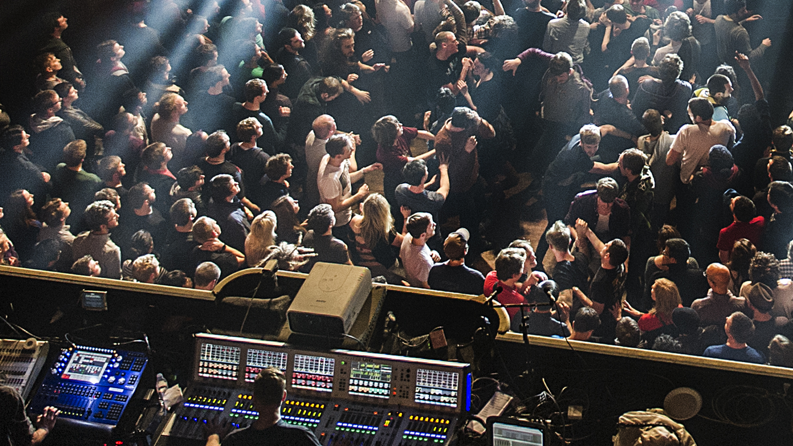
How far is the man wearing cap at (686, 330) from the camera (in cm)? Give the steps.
Endpoints: (683, 307), (694, 354)
Actual span ~ 36.0 cm
Span in the image = sqrt((694 - 683)**2 + (354 - 307)**2) = 48 px
Focal length ~ 740 px
Depth = focal length * actual span / span in the image = 740 * 36.0 / 48 = 555.0 cm
